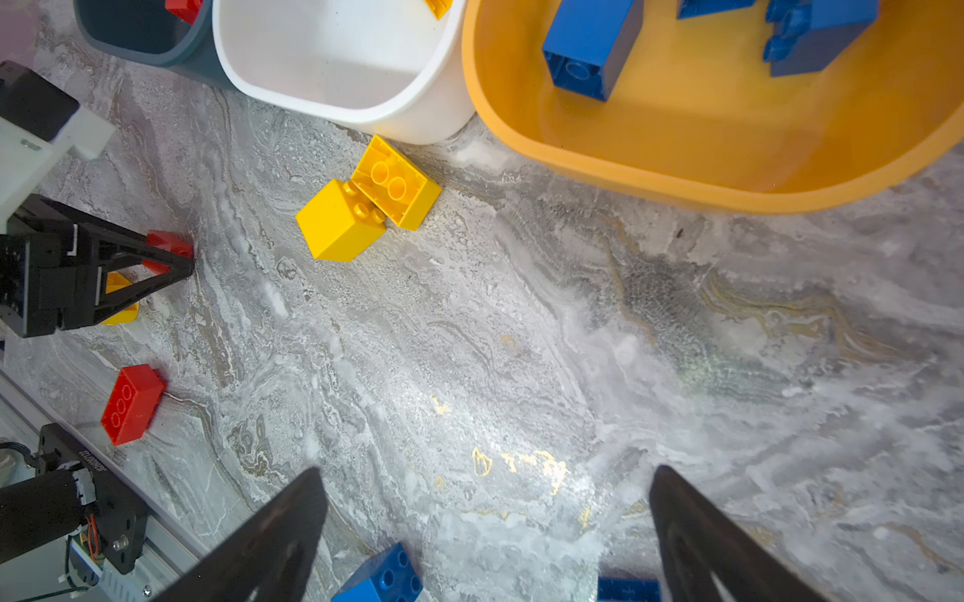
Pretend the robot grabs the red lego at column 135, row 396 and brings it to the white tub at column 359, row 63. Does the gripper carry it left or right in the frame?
right
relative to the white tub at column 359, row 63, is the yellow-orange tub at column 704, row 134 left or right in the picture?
right
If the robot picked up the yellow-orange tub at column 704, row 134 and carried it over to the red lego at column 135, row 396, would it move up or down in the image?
down
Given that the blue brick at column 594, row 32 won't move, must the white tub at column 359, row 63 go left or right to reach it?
right
